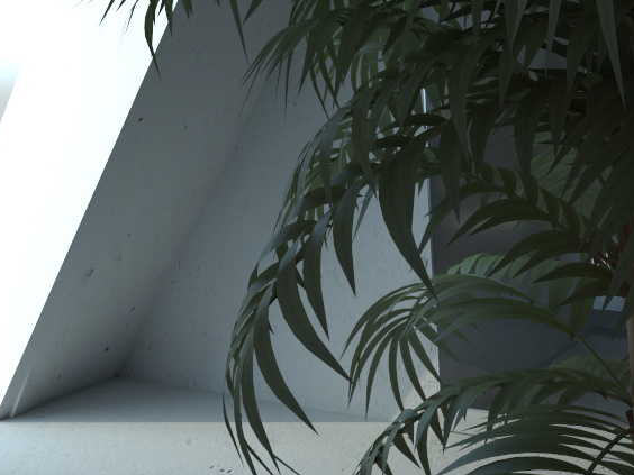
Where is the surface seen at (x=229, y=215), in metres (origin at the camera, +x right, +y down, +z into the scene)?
(-0.22, -0.06, 2.51)

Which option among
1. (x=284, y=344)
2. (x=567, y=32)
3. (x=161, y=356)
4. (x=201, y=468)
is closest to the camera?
(x=567, y=32)

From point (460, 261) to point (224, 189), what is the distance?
66 centimetres

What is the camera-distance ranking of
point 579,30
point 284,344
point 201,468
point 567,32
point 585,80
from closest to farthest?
point 579,30, point 585,80, point 567,32, point 201,468, point 284,344

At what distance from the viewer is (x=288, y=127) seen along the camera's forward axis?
2369mm

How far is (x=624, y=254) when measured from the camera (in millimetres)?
526

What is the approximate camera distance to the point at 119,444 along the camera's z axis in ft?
7.47

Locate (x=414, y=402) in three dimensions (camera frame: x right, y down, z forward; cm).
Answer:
(22, 37, 230)

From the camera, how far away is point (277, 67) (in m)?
2.36

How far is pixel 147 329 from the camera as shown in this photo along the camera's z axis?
8.99 ft

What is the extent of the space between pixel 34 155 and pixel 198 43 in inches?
19.0

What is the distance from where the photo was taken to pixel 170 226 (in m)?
2.50

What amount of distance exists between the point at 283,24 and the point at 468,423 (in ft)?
3.24

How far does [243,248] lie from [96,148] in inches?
20.8

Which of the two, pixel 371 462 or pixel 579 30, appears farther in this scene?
pixel 371 462

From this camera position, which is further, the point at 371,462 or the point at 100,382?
the point at 100,382

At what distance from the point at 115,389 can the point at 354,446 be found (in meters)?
0.82

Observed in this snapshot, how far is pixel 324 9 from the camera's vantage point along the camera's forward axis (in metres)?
0.81

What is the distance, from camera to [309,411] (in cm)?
244

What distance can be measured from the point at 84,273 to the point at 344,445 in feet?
2.38

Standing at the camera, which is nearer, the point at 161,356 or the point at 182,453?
the point at 182,453

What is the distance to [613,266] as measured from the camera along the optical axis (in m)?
0.79

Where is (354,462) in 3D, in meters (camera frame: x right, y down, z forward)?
(0.08, 0.47, 2.10)
